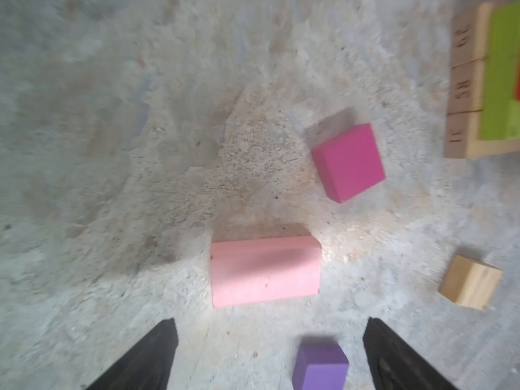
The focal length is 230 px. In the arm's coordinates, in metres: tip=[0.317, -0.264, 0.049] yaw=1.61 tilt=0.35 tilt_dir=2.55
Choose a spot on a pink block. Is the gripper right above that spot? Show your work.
Pink block: at (265, 269)
Where the gripper would land: (257, 291)
Gap right in the image ≈ 0.004 m
Gap up in the image ≈ 0.011 m
Image right, in the arm's axes = (cos(yaw), sin(yaw)) = (cos(1.61), sin(1.61)) = (-0.039, 0.999)
Image up, in the arm's axes = (-sin(yaw), cos(yaw)) = (-0.999, -0.039)
Move = gap right * image right + gap up * image up = 0.004 * (-0.039, 0.999) + 0.011 * (-0.999, -0.039) = (-0.011, 0.004) m
Goal = tip + move = (0.317, -0.264) + (-0.011, 0.004) = (0.306, -0.260) m
Distance to move = sqrt((-0.011)^2 + 0.004^2) = 0.012 m
Lined up (within 0.02 m)? 0.012 < 0.02, so yes
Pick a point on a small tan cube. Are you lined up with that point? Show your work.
Small tan cube: at (472, 281)
Where the gripper would land: (257, 291)
Gap right in the image ≈ 0.149 m
Gap up in the image ≈ -0.013 m (measured in the arm's xy plane; from this camera angle, the point appears above the landing spot)
Image right, in the arm's axes = (cos(yaw), sin(yaw)) = (cos(1.61), sin(1.61)) = (-0.039, 0.999)
Image up, in the arm's axes = (-sin(yaw), cos(yaw)) = (-0.999, -0.039)
Move = gap right * image right + gap up * image up = 0.149 * (-0.039, 0.999) + (-0.013) * (-0.999, -0.039) = (0.007, 0.149) m
Goal = tip + move = (0.317, -0.264) + (0.007, 0.149) = (0.324, -0.115) m
Distance to move = sqrt(0.007^2 + 0.149^2) = 0.149 m
Lined up (within 0.02 m)? 0.149 >= 0.02, so no
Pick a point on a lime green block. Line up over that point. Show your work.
Lime green block: at (512, 119)
Where the gripper would land: (257, 291)
Gap right in the image ≈ 0.130 m
Gap up in the image ≈ 0.083 m
Image right, in the arm's axes = (cos(yaw), sin(yaw)) = (cos(1.61), sin(1.61)) = (-0.039, 0.999)
Image up, in the arm's axes = (-sin(yaw), cos(yaw)) = (-0.999, -0.039)
Move = gap right * image right + gap up * image up = 0.130 * (-0.039, 0.999) + 0.083 * (-0.999, -0.039) = (-0.088, 0.127) m
Goal = tip + move = (0.317, -0.264) + (-0.088, 0.127) = (0.229, -0.137) m
Distance to move = sqrt((-0.088)^2 + 0.127^2) = 0.155 m
Lined up to begin with (within 0.02 m)? 0.155 >= 0.02, so no
